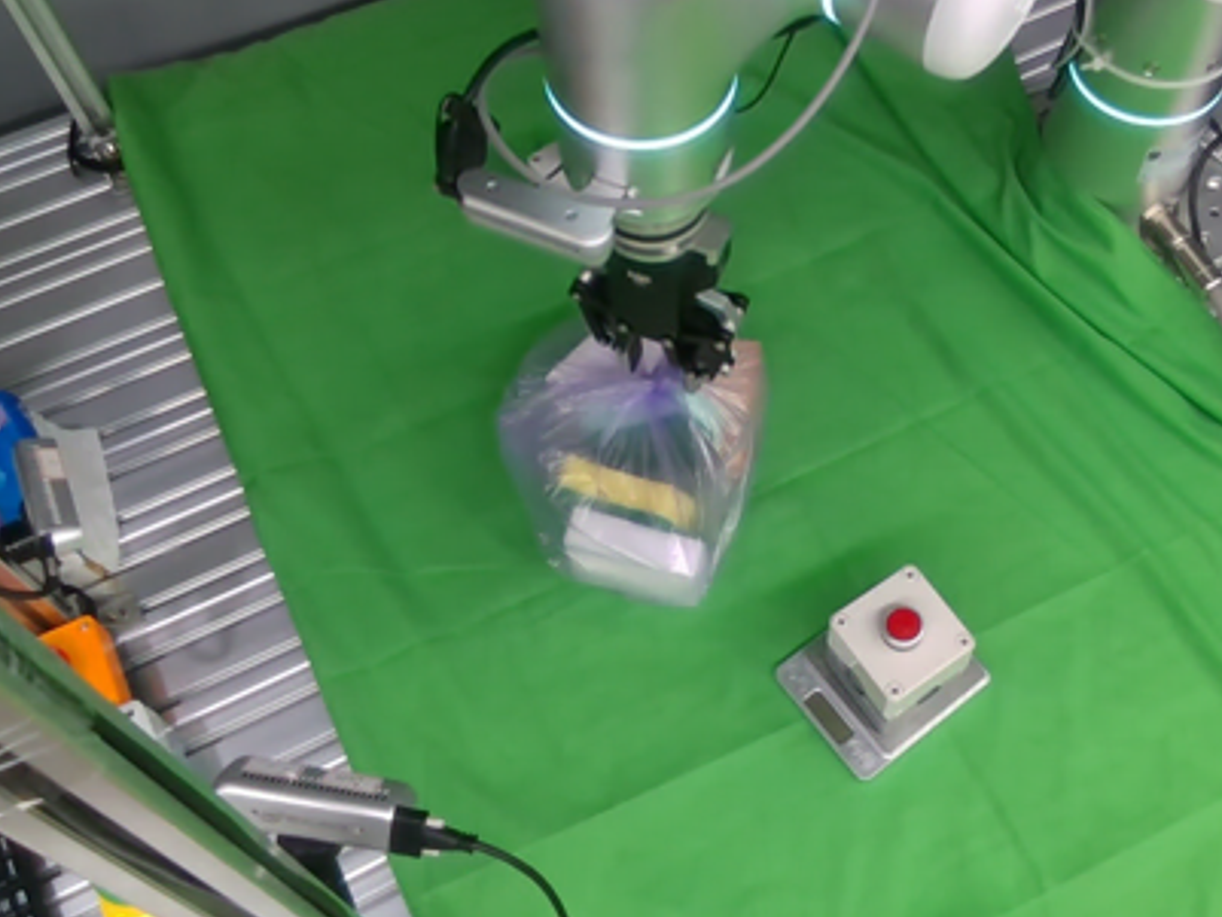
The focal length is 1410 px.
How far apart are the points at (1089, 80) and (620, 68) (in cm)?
53.0
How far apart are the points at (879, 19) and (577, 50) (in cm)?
14.9
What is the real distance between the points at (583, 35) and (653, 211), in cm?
13.6
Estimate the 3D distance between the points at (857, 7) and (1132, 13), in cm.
38.5
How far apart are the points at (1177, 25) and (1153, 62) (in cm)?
3.9
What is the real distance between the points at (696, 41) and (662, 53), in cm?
1.8
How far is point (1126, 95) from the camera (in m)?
1.07
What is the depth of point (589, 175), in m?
0.75
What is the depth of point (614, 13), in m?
0.63
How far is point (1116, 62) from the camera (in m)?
1.04
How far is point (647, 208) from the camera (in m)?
0.77
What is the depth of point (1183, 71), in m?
1.03
